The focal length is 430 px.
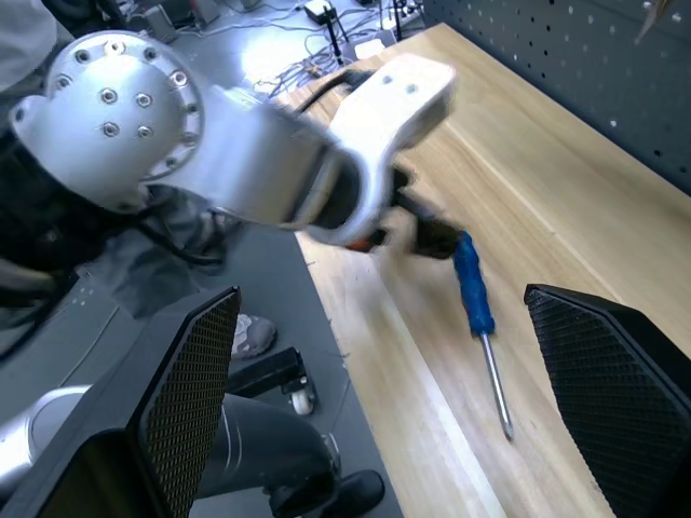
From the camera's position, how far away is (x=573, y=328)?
3.22 inches

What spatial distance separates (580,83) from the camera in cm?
39.9

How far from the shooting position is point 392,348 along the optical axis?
11.67 inches

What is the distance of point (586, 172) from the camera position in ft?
1.144

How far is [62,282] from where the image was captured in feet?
0.738

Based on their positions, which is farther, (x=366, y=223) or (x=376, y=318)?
(x=376, y=318)

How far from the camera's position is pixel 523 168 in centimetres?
36.8

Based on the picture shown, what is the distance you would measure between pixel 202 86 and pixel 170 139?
0.026 meters

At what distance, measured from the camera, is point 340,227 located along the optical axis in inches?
9.71

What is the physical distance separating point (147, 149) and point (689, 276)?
1.090 ft

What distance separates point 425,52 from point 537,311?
510 mm

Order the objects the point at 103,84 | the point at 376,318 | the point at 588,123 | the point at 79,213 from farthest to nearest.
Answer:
the point at 588,123, the point at 376,318, the point at 79,213, the point at 103,84

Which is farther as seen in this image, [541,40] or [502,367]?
[541,40]

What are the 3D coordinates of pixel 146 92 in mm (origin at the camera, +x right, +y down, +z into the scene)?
(-75, -64, 163)

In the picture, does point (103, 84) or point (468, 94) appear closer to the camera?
point (103, 84)

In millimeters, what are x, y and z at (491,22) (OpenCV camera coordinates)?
(178, -277, 494)

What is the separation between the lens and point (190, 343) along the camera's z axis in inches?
2.80

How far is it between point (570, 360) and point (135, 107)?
0.551 ft

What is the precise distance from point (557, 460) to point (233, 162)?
23.3cm

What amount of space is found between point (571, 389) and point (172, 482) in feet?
0.248

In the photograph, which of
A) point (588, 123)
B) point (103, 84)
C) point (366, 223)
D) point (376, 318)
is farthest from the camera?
point (588, 123)

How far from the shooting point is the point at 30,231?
0.636 ft

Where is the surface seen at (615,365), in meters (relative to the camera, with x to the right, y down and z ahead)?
(0.046, 0.018, 0.070)
